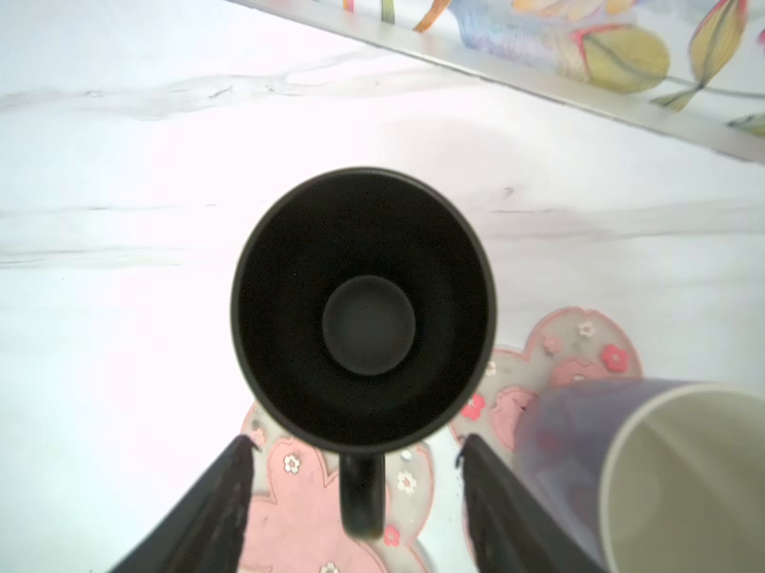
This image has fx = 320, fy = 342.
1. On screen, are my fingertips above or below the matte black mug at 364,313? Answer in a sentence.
In the picture, the fingertips are below the matte black mug at 364,313.
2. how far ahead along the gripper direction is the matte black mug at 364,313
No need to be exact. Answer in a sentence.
Depth-wise, along the approach, the matte black mug at 364,313 lies in front of the fingers by 11 centimetres.
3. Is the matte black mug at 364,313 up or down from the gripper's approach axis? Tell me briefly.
Shift down.
